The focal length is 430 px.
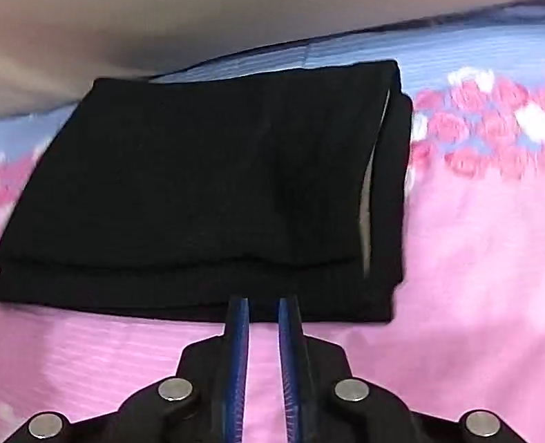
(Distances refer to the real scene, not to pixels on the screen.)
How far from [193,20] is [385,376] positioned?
323mm

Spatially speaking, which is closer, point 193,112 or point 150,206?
point 150,206

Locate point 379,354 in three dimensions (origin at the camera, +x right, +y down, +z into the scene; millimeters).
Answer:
(51, 63, 191)

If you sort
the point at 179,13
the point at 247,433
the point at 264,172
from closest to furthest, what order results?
the point at 247,433, the point at 264,172, the point at 179,13

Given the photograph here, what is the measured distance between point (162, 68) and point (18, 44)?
18.2 cm

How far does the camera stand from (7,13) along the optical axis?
13.19 inches

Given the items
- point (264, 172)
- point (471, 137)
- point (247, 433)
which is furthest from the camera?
point (471, 137)

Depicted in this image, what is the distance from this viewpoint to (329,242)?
19.4 cm

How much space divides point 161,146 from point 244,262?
0.12m

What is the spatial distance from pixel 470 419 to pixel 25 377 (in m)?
0.27

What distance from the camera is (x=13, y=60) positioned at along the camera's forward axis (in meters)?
0.45

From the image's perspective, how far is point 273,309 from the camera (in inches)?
8.56

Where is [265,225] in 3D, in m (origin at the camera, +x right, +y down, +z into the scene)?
(-0.003, 0.002, 0.205)

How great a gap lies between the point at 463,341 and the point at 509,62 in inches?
9.50

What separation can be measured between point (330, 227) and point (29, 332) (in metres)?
0.23

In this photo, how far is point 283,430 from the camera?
180mm

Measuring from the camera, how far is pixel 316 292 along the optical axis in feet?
0.67

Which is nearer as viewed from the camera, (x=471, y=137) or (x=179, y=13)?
(x=471, y=137)

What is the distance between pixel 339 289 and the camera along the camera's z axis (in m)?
0.20

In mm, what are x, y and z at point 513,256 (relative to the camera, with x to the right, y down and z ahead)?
(128, 20, 200)

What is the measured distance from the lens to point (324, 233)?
193 millimetres

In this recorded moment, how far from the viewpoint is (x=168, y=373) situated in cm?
21.8

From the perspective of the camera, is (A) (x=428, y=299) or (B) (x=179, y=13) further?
(B) (x=179, y=13)
